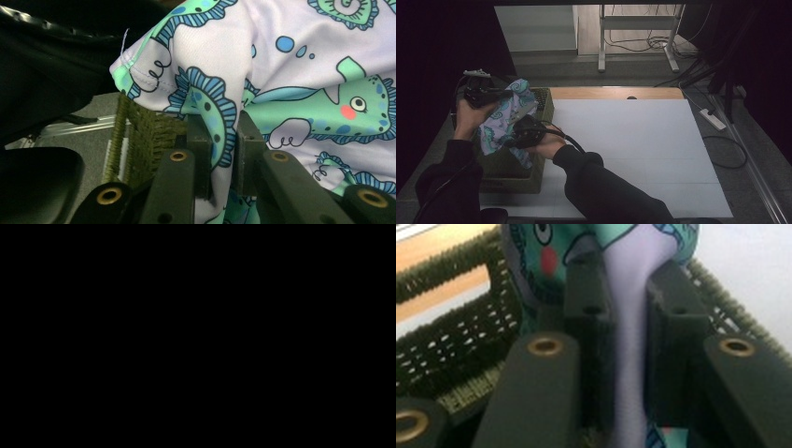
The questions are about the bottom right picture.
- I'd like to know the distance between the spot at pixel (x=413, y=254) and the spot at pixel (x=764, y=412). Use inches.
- approx. 15.1 inches
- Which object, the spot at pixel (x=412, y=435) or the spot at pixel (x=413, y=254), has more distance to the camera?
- the spot at pixel (x=413, y=254)
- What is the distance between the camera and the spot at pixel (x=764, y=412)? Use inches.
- approx. 2.5 inches
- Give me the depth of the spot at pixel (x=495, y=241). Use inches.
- approx. 9.0 inches
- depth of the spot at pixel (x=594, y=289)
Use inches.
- approx. 3.7 inches
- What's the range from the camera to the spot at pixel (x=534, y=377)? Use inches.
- approx. 2.8 inches
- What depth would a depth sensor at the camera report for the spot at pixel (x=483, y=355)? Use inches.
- approx. 11.8 inches
